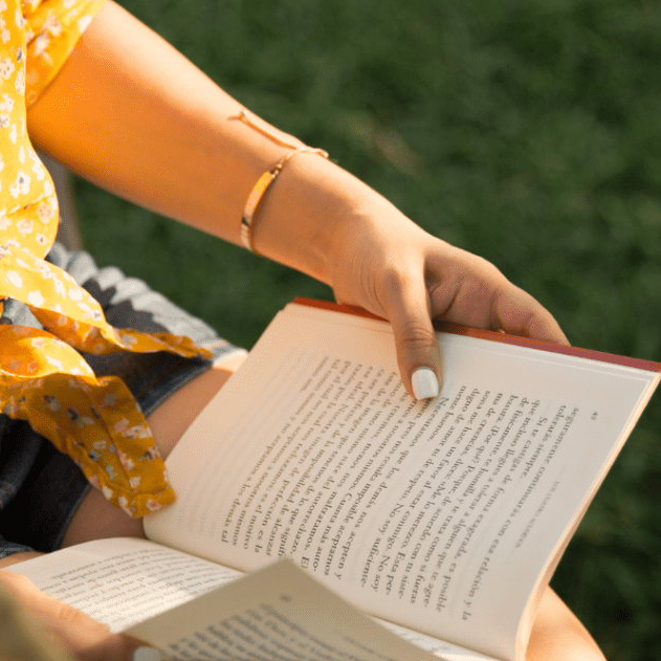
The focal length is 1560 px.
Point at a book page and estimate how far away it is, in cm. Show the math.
Position in the image: (403, 472)
Endpoints: (168, 464), (601, 472)
Apparent size = √((601 - 168)² + (472 - 464)²) = 433 px
Actual size ≈ 19.0 cm
Distance = focal length × actual size / apparent size = 1560 × 19.0 / 433 = 68.5 cm
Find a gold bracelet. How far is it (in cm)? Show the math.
Position in the image: (262, 193)
Endpoints: (239, 242), (300, 148)
Apparent size = √((300 - 239)² + (242 - 148)²) = 112 px
Actual size ≈ 5.6 cm
Distance = focal length × actual size / apparent size = 1560 × 5.6 / 112 = 78.0 cm
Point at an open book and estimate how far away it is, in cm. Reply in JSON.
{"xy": [348, 542], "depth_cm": 66.7}
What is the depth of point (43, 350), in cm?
71.4
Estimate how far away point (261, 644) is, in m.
0.586
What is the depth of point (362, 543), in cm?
66.4
